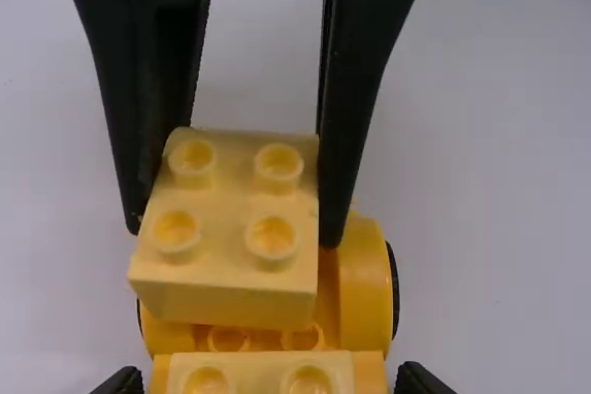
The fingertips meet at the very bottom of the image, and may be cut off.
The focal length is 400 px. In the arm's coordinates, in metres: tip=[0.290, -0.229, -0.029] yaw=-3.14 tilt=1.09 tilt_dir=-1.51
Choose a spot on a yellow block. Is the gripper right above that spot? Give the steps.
Yellow block: at (225, 257)
Where the gripper would land: (271, 387)
Error right in the picture: about -0.003 m
Error up in the picture: about 0.009 m
Picture right, in the arm's axes = (cos(yaw), sin(yaw)) = (cos(-3.14), sin(-3.14)) = (-1.000, -0.002)
Picture up, in the arm's axes = (-sin(yaw), cos(yaw)) = (0.002, -1.000)
Move = error right * picture right + error up * picture up = -0.003 * (-1.000, -0.002) + 0.009 * (0.002, -1.000) = (0.003, -0.009) m
Target = tip + move = (0.290, -0.229) + (0.003, -0.009) = (0.293, -0.238) m
Length of the move = sqrt(0.003^2 + (-0.009)^2) = 0.009 m
Lined up (within 0.02 m)? 0.009 < 0.02, so yes
